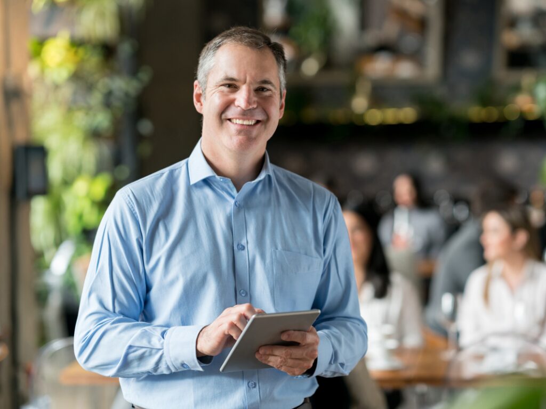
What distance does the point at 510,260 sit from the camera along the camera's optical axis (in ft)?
12.3

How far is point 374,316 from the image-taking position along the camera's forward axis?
12.2 feet

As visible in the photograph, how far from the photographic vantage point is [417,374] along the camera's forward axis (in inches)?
122

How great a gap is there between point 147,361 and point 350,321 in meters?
0.48

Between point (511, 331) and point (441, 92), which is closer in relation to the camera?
point (511, 331)

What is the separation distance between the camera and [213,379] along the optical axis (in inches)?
59.4

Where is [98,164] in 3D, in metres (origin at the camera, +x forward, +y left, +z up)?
(6.18, 1.47, 0.34)

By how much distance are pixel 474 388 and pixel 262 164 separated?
1.33 m

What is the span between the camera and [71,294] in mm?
5660

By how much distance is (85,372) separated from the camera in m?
3.05

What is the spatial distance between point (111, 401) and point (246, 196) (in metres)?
1.95

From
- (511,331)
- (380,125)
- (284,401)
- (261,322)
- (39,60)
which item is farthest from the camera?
(380,125)

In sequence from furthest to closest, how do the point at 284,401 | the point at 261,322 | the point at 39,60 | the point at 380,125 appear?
the point at 380,125, the point at 39,60, the point at 284,401, the point at 261,322

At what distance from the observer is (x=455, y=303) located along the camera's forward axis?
320 cm

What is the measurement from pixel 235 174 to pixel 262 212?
0.34ft

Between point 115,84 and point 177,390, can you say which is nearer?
point 177,390

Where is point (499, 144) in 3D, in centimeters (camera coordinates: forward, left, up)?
(884, -273, 72)

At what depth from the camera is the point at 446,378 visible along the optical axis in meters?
3.03

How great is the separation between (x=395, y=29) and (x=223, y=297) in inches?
310

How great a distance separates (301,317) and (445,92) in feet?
26.3

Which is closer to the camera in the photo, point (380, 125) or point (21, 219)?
point (21, 219)

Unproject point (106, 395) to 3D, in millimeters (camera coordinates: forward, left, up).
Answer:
(3240, 737, -848)

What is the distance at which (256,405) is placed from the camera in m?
1.53
